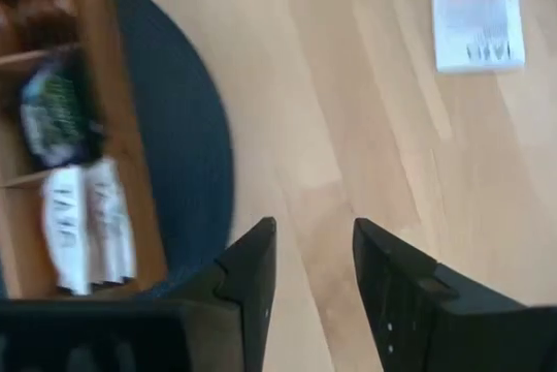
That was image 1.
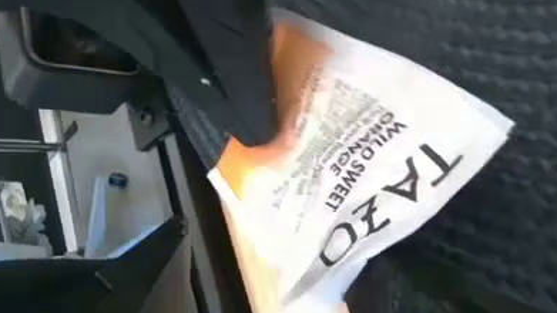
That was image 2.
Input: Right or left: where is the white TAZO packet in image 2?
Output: right
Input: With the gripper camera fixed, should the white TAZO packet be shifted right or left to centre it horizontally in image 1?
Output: right
